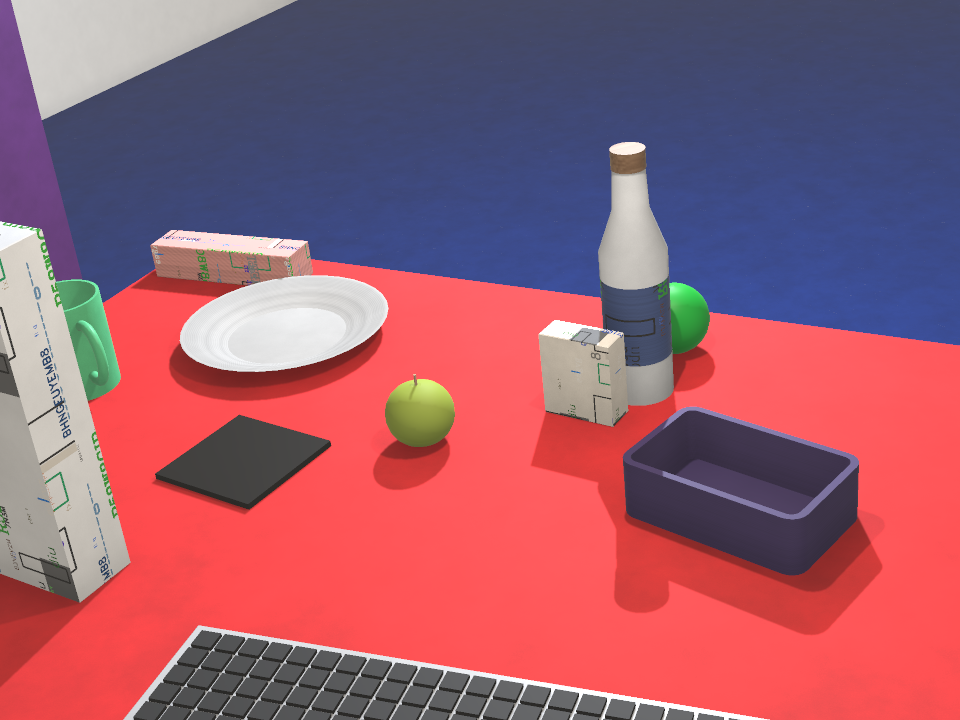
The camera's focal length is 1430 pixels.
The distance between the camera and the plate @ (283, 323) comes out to 1.49 metres.
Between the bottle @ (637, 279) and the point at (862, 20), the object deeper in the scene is the point at (862, 20).
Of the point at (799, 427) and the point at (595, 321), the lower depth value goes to the point at (799, 427).
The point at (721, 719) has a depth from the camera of 0.90 metres.
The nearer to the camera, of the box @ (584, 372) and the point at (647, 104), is the box @ (584, 372).
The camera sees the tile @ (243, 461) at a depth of 1.25 metres.
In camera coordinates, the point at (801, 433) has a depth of 1.21 metres.
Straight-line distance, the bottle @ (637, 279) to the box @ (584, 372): 0.09 metres.
